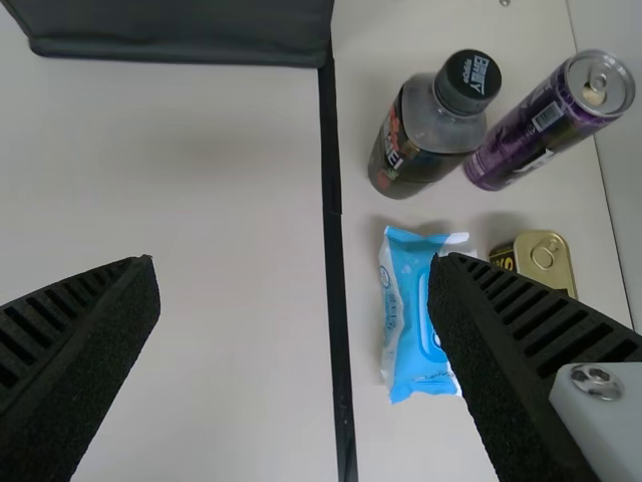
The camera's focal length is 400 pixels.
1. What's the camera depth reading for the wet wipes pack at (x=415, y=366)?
~32.3cm
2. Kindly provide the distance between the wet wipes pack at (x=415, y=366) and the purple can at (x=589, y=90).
~24.6cm
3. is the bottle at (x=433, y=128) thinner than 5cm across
nope
